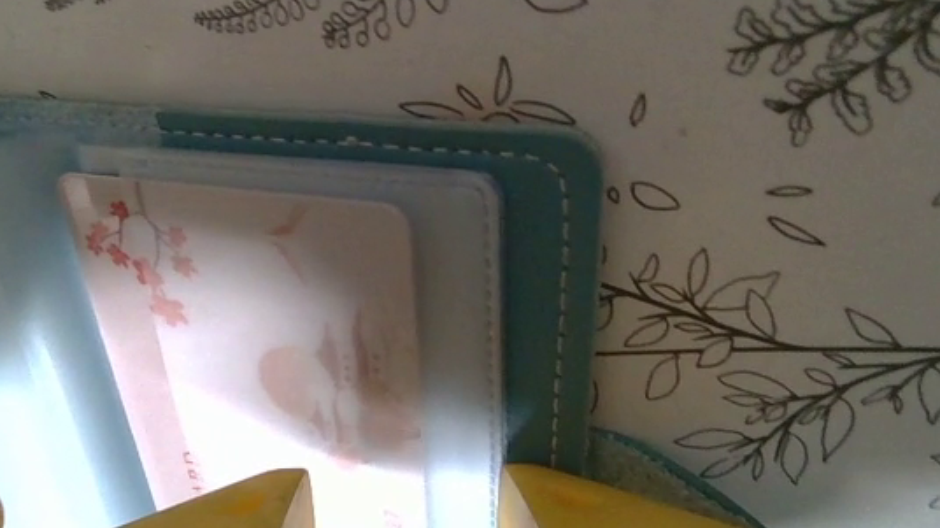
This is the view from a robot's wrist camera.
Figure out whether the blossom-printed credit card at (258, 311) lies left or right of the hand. left
